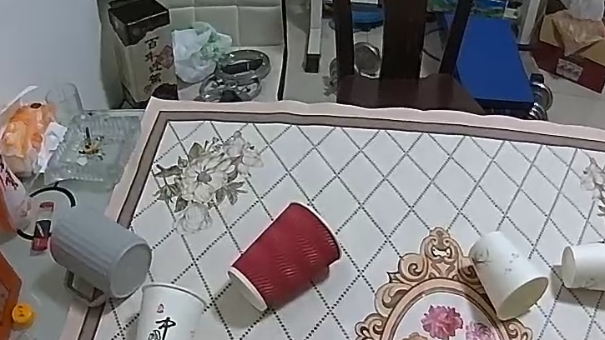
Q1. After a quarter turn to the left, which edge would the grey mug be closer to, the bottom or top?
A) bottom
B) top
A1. A)

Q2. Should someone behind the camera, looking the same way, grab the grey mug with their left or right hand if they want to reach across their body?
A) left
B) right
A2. B)

